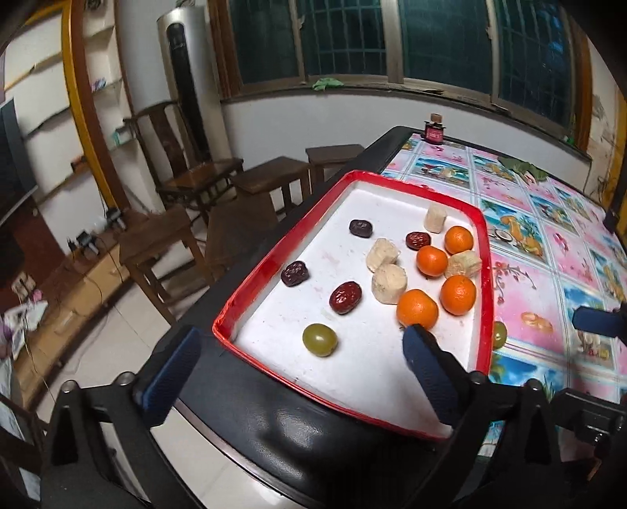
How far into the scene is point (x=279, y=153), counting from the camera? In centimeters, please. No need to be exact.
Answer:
About 176 centimeters from the camera.
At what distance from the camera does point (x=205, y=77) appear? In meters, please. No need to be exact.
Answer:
That's 1.34 meters.
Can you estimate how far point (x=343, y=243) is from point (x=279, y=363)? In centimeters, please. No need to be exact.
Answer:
Approximately 15 centimeters.
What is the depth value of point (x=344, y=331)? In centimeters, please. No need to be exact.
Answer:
About 19 centimeters.
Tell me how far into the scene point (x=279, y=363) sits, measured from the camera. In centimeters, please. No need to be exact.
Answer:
Depth: 17 centimeters.
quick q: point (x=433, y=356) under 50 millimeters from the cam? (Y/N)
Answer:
N.
